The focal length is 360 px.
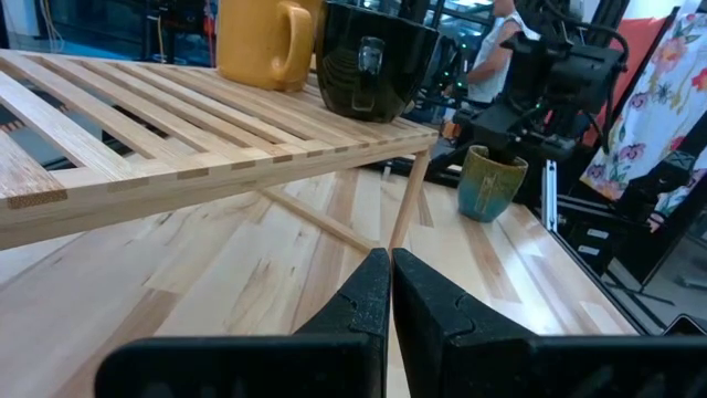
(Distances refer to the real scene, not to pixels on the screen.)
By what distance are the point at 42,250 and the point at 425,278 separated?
0.39m

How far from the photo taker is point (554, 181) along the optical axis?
0.76 meters

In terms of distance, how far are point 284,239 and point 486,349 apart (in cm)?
40.9

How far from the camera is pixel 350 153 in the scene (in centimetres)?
25.9

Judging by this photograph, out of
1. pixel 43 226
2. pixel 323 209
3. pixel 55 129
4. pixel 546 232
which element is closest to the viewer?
pixel 43 226

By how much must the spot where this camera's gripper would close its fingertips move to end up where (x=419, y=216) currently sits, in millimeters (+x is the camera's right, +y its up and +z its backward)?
(98, -4, -510)

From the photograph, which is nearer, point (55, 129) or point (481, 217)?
point (55, 129)

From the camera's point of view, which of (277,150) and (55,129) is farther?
(277,150)

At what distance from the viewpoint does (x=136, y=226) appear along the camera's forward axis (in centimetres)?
39.1

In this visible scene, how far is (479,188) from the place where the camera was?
626 millimetres

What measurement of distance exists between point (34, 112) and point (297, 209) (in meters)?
0.35

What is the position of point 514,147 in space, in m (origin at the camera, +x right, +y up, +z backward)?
(0.241, 0.084, -0.545)

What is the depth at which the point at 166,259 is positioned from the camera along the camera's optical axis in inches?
14.06

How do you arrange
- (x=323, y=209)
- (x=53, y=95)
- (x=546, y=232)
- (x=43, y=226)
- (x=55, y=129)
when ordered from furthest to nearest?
(x=546, y=232) > (x=323, y=209) > (x=53, y=95) > (x=55, y=129) > (x=43, y=226)

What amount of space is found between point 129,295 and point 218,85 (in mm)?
201

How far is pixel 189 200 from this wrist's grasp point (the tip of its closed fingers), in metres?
0.10

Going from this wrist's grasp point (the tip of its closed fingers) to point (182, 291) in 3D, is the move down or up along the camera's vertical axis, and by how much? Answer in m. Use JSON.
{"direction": "down", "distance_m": 0.062}

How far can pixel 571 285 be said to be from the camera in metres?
0.52

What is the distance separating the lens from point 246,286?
0.35 metres

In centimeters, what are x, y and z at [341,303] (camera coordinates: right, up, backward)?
(-0.3, -2.0, -7.0)

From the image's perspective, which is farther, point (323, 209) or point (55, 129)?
point (323, 209)

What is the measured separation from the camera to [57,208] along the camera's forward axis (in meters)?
0.12

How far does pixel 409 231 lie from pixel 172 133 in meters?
0.41

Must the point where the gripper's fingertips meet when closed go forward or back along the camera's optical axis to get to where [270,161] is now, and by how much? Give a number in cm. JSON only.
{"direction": "forward", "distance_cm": 8.7}

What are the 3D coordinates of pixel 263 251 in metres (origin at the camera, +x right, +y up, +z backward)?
(-0.107, -0.056, -0.410)

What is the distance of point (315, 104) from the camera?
0.35 metres

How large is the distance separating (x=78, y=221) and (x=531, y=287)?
0.51 m
